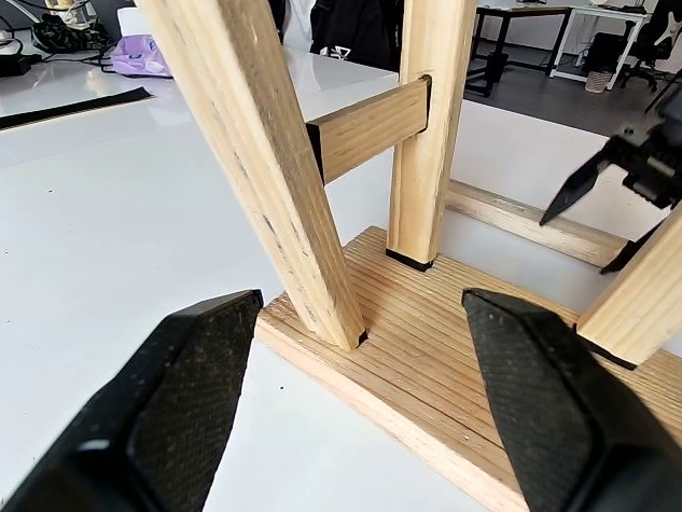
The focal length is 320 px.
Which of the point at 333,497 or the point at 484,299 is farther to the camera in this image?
the point at 333,497

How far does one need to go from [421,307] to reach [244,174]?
14.5 cm

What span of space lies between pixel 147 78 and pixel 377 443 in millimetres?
830

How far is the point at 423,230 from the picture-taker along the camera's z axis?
0.23 meters

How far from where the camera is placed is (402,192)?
0.22m

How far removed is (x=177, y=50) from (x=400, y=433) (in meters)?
0.19

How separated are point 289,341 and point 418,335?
0.264 ft

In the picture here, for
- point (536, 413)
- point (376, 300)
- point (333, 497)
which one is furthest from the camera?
point (376, 300)

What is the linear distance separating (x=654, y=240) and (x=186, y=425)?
0.22m

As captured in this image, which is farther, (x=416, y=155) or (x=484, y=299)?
(x=416, y=155)

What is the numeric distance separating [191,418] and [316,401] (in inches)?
5.76

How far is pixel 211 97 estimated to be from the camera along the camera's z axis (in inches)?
4.27

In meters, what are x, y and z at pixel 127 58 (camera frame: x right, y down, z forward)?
(-0.417, -0.384, 0.673)

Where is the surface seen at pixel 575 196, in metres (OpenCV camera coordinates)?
(0.195, -0.049, 0.269)

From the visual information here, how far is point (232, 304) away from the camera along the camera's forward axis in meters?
0.09

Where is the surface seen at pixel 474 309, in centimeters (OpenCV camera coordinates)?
(3.8, 1.5, 9.1)

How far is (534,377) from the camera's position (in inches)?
2.41

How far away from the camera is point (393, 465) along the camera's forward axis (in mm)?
166

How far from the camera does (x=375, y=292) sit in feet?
0.75

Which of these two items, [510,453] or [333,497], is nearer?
[510,453]

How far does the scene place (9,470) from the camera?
163mm

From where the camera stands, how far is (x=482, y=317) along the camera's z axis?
8.6 centimetres

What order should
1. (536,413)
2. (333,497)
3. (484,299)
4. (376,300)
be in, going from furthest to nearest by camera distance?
(376,300)
(333,497)
(484,299)
(536,413)
